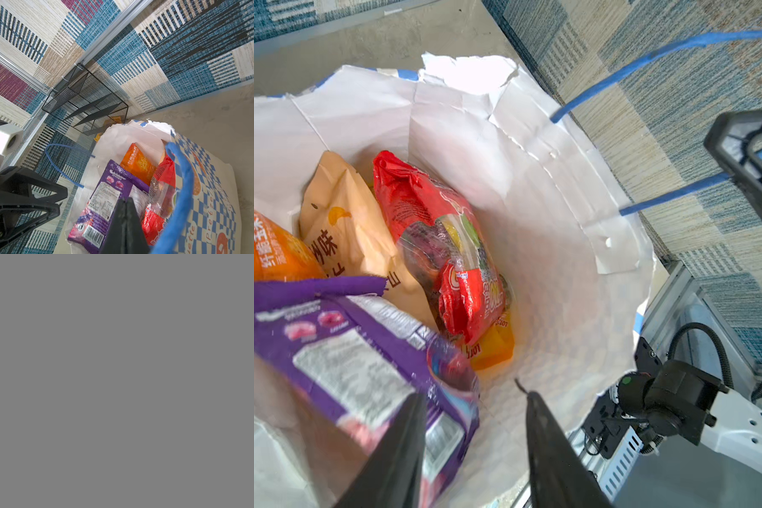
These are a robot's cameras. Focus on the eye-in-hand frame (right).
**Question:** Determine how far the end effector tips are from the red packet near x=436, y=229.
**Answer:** 6.4 in.

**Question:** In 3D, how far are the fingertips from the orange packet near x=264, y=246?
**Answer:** 7.5 in.

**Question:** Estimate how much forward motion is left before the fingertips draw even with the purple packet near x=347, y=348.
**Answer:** 2.8 in.

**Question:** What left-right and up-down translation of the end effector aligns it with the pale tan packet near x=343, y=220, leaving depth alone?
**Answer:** Left: 4.1 in, then up: 0.0 in.

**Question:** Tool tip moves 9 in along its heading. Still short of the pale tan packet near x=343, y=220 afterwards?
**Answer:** Nope.

